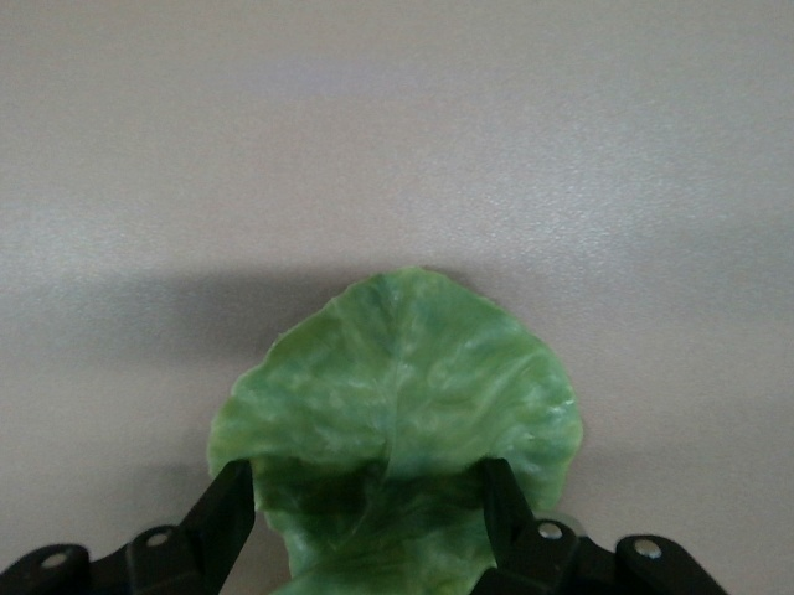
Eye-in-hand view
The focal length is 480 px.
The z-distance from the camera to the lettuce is 14.0 centimetres.
